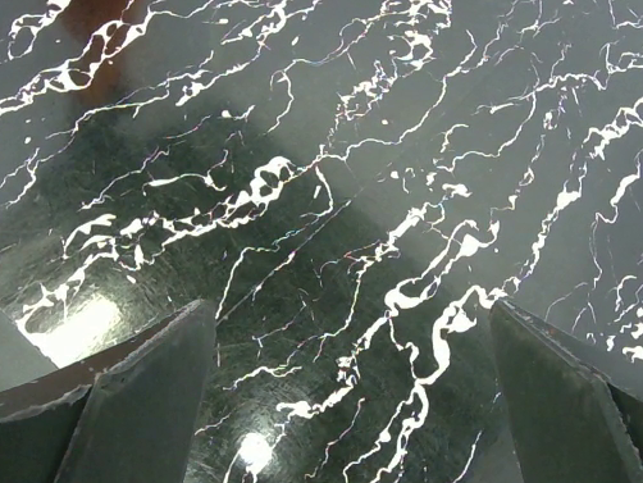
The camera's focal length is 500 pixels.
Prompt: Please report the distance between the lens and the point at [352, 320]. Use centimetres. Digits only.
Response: 34.2

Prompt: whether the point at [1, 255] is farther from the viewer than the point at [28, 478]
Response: Yep

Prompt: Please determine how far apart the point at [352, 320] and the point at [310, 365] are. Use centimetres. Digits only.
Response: 4.2

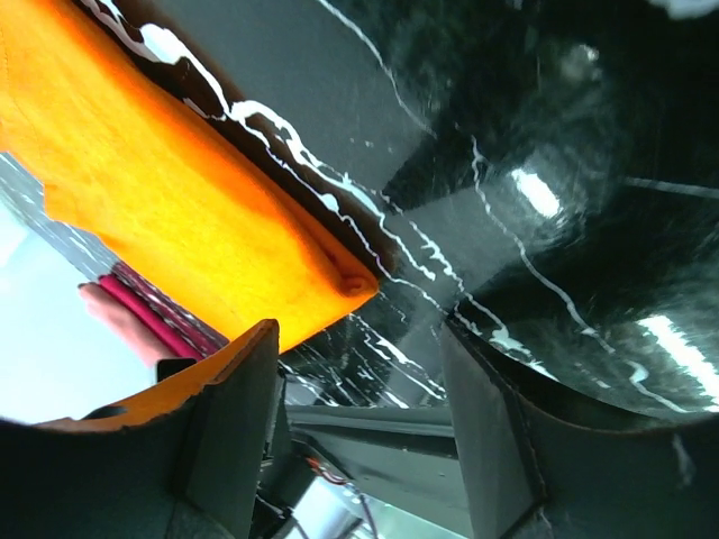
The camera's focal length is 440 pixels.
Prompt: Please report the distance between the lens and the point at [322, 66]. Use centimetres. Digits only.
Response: 10.1

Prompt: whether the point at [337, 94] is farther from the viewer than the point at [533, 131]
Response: Yep

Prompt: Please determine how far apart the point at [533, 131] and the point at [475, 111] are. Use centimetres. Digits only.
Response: 1.2

